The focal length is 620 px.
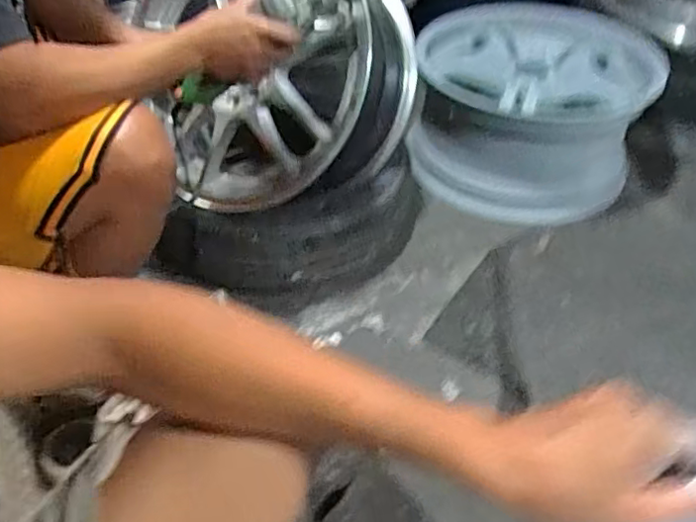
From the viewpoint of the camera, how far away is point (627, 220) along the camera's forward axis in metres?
1.268

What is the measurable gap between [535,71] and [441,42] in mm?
232

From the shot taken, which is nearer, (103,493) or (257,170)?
(103,493)

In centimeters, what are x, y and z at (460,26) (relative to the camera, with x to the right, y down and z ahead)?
(25.1, -52.8, 139.1)

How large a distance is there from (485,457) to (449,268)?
0.788m

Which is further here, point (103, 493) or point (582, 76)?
point (582, 76)

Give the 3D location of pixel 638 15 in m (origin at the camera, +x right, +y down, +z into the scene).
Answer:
(0.644, -0.552, 1.426)

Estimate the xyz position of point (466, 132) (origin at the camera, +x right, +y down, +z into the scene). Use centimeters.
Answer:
(22.4, -24.6, 119.4)

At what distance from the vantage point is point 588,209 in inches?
49.06

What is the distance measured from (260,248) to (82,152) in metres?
0.415

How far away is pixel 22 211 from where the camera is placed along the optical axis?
2.142 ft

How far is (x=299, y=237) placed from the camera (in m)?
1.008

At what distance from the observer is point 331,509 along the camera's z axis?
2.632 feet

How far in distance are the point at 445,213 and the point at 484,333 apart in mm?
334

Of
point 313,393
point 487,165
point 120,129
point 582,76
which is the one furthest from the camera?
point 582,76

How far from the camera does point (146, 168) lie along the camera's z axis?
62.5 cm

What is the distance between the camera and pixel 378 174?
1.078 meters

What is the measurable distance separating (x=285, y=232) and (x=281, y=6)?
357mm

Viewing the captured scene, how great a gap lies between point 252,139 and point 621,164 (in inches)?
27.28

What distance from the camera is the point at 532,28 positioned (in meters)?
1.383

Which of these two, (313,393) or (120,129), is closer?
(313,393)

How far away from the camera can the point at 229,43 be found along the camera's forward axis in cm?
75.8

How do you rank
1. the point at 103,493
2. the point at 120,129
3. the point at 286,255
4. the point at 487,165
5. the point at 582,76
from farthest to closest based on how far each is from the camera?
the point at 582,76 > the point at 487,165 > the point at 286,255 > the point at 120,129 > the point at 103,493
